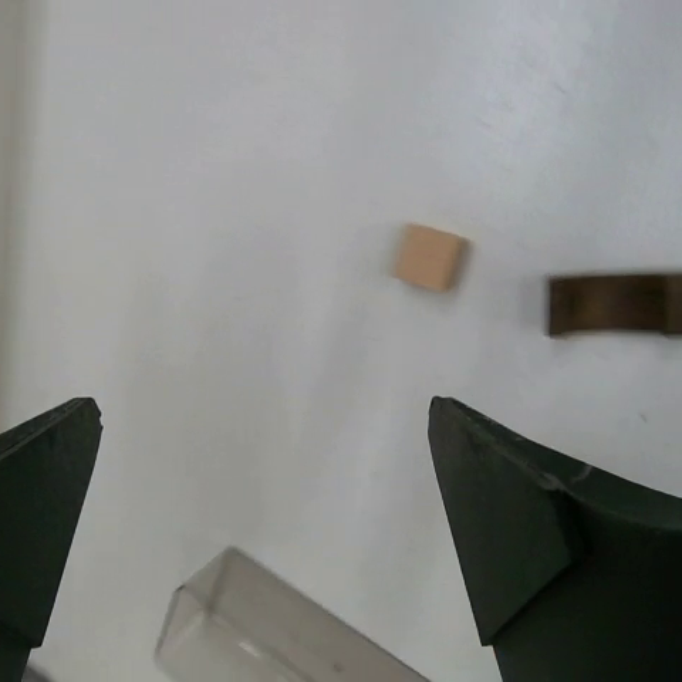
If the tan cube located at x=429, y=252 were nudged slightly to the left from the camera's view, would the tan cube located at x=429, y=252 and the dark brown wood block located at x=651, y=301 end up further apart or closer together?
further apart
Looking from the camera, where would a wedge on the dark brown wood block located at x=651, y=301 stop it from drifting sideways into the tan cube located at x=429, y=252, left or right?
left
